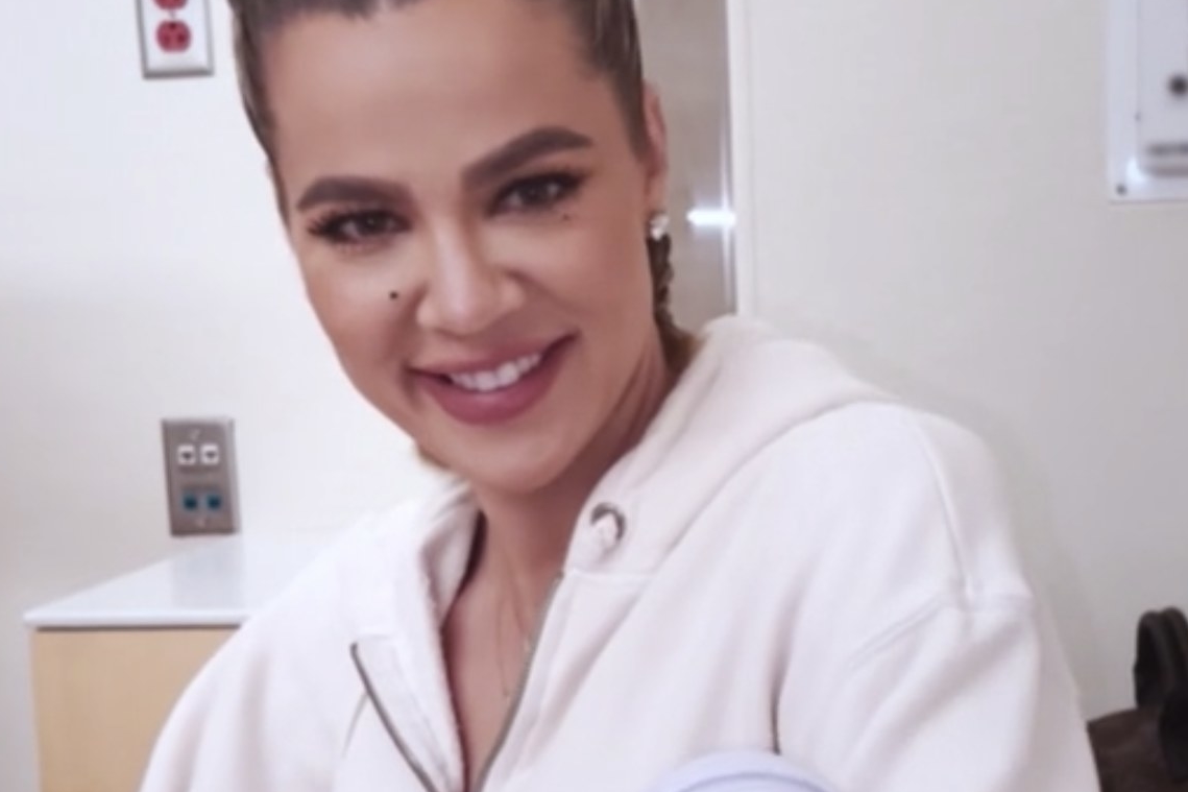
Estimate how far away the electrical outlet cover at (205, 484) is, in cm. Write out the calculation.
Endpoints: (197, 417), (206, 535)
True size: about 14.3 cm
Size in pixels = sqrt((206 - 197)^2 + (535 - 417)^2) = 118 px
Focal length: about 2060 px
Distance from the camera = focal length * true size / size in pixels = 2060 * 14.3 / 118 = 249.6 cm
